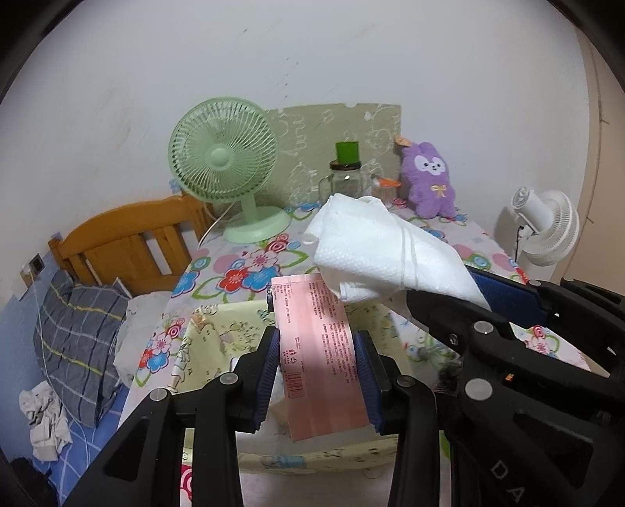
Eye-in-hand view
the spot at [346, 193] observed depth: 20.5 inches
viewer distance to the spot at [457, 217]: 21.5 inches
nearest pick (the spot at [141, 388], the spot at [117, 287]): The spot at [141, 388]
closest to lens, the spot at [253, 308] or the spot at [422, 263]: The spot at [422, 263]
distance from camera to the spot at [251, 107]: 13.4 inches
distance between the spot at [422, 263] and the spot at [251, 107]: 16.3 inches
